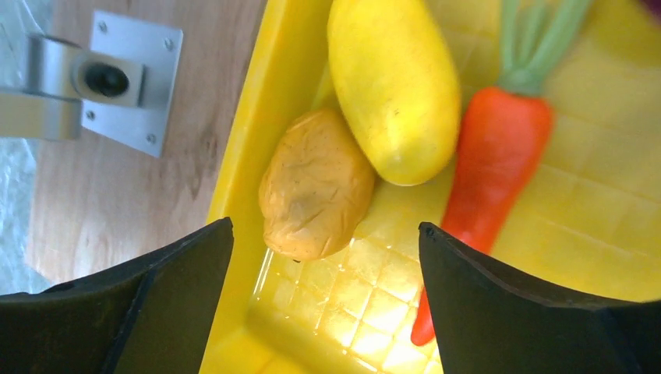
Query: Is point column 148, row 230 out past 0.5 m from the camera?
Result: no
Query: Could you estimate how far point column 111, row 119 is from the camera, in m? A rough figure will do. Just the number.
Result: 0.29
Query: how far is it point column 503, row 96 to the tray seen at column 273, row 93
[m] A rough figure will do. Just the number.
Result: 0.12
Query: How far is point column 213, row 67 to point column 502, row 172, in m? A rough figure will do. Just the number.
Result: 0.21
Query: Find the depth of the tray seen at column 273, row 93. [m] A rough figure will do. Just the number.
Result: 0.19
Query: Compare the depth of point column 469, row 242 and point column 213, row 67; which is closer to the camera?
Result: point column 469, row 242
